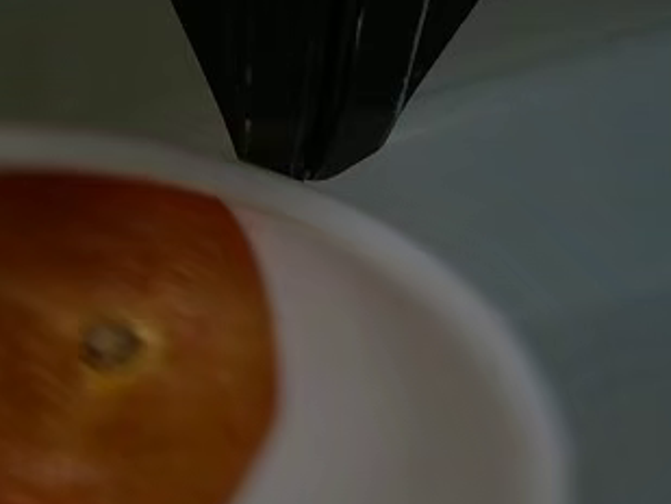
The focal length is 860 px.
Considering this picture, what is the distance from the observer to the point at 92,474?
120 millimetres

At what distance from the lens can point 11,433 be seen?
116 millimetres

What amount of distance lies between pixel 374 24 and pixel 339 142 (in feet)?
0.04

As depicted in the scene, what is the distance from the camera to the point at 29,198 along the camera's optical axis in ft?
0.35

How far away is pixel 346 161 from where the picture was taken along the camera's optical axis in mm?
90

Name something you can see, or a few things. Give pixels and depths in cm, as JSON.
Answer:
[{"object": "white bowl", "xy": [24, 481], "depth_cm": 11.7}]

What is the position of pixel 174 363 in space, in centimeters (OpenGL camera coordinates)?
(-2.3, -1.6, -11.9)

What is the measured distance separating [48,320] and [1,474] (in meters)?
0.02

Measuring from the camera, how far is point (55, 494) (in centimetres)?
11.9

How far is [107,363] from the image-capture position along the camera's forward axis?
0.12 metres

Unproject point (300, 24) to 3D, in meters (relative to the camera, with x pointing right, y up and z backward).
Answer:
(-0.003, 0.020, -0.077)

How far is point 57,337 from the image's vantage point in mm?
115

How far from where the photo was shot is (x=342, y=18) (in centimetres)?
7.8
